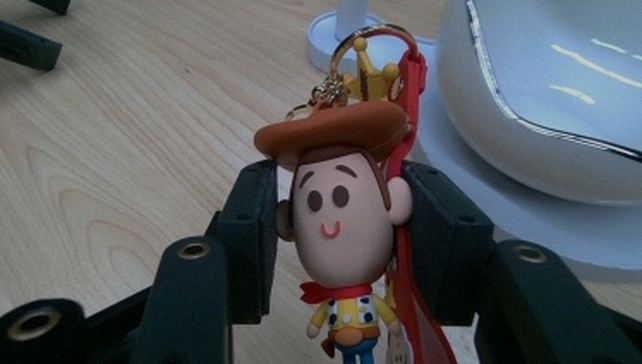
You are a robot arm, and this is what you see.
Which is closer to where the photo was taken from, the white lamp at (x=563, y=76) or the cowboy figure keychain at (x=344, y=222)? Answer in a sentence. In the comparison between the white lamp at (x=563, y=76) and the cowboy figure keychain at (x=344, y=222), the closer to the camera is the cowboy figure keychain.
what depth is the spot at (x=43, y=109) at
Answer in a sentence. The spot at (x=43, y=109) has a depth from the camera of 9.3 in.
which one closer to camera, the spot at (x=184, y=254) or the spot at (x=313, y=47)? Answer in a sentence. Between the spot at (x=184, y=254) and the spot at (x=313, y=47), the one that comes first in depth is the spot at (x=184, y=254).
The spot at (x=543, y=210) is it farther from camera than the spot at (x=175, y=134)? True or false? false
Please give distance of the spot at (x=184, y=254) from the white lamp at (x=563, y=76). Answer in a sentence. The direct distance between the spot at (x=184, y=254) and the white lamp at (x=563, y=76) works out to 8.8 in.
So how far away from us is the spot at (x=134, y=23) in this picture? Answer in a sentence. The camera is separated from the spot at (x=134, y=23) by 11.4 in.
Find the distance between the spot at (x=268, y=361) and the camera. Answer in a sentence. Seen from the camera, the spot at (x=268, y=361) lies at a depth of 6.0 in.
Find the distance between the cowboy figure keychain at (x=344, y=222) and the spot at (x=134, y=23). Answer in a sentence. The segment joining the cowboy figure keychain at (x=344, y=222) and the spot at (x=134, y=23) has a length of 11.5 in.
